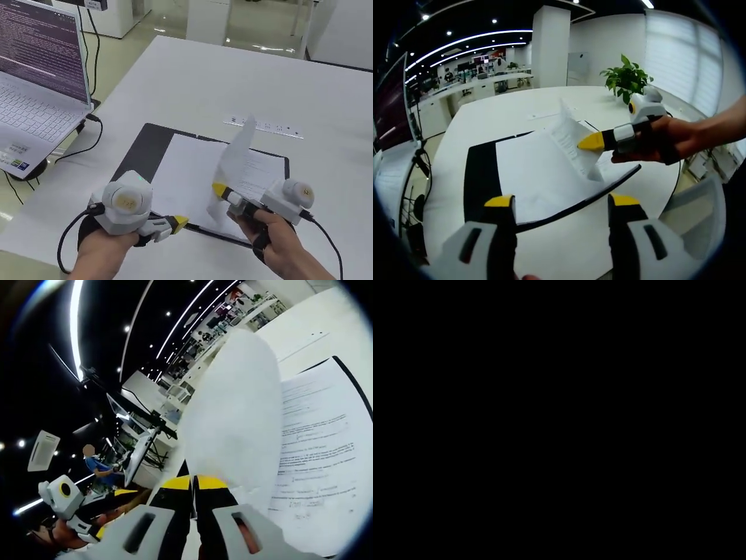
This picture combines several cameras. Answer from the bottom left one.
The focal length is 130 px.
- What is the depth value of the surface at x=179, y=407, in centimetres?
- Depth: 366.4 centimetres.
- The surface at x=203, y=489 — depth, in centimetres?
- 8.2 centimetres.
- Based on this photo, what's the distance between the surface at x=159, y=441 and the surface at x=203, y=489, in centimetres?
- Estimated: 199.4 centimetres.
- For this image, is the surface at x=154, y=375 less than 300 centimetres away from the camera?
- no
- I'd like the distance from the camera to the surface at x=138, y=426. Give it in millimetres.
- 499 millimetres, roughly.
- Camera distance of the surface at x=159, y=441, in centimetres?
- I'd estimate 200.3 centimetres.
